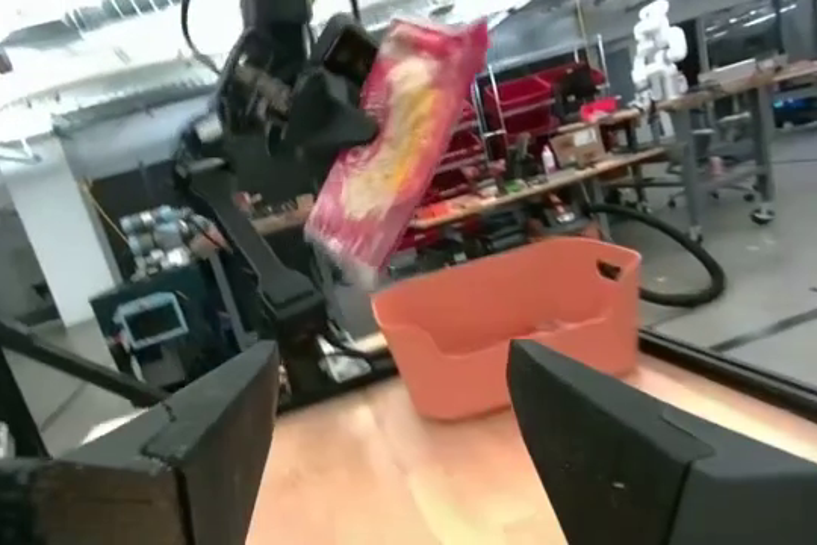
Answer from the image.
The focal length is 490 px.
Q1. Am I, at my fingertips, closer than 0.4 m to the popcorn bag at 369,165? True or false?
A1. true

